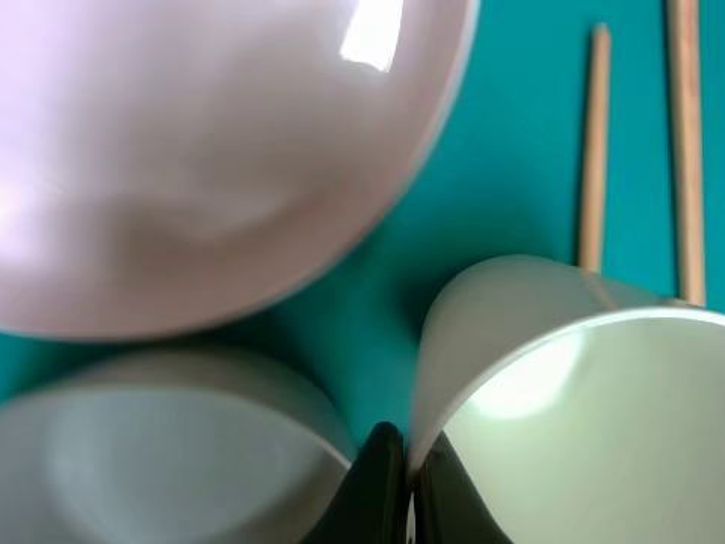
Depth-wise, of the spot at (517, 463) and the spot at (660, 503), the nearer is the spot at (660, 503).
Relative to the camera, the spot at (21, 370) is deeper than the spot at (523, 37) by 2.8cm.
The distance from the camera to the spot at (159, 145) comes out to 14.0cm.
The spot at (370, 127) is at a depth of 13.8cm.
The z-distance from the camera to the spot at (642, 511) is 10.3cm.
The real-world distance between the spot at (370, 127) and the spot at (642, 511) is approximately 11.7cm.
